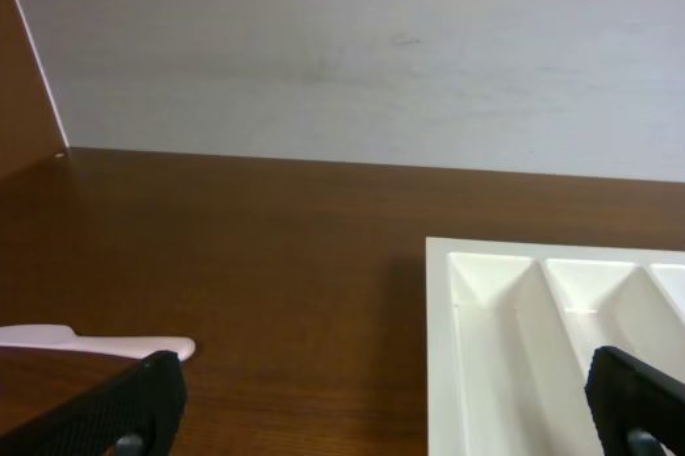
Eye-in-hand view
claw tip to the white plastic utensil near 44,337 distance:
35.0 cm
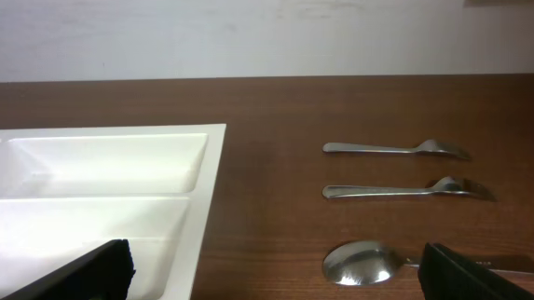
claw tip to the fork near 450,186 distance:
31.5 cm
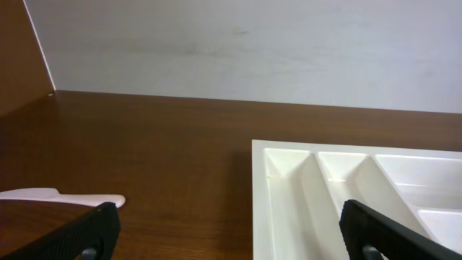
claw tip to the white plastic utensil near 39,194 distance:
35.3 cm
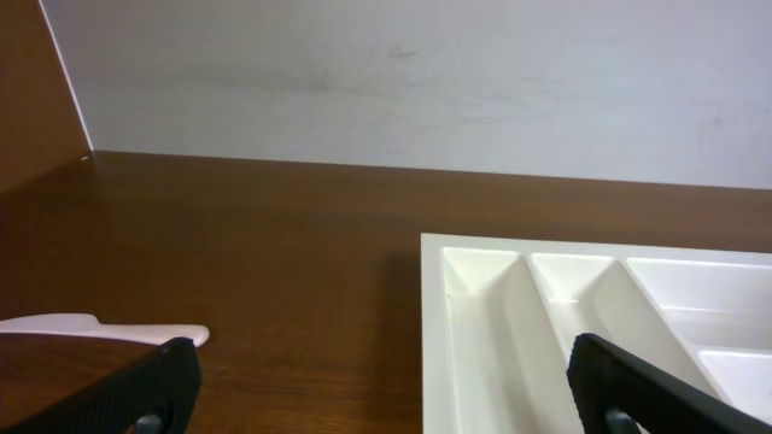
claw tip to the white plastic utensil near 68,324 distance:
35.1 cm
